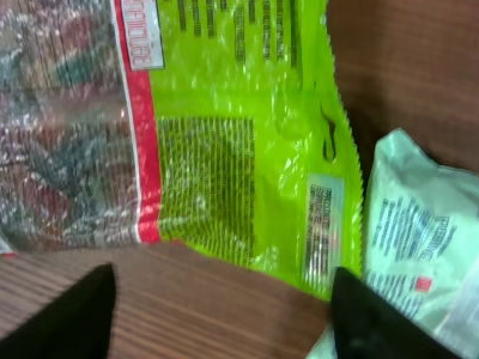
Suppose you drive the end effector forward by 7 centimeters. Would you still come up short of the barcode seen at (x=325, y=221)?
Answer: No.
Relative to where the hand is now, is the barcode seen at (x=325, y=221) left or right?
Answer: right
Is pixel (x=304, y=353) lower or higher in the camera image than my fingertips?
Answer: Lower.
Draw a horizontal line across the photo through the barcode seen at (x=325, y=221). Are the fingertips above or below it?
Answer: Below.
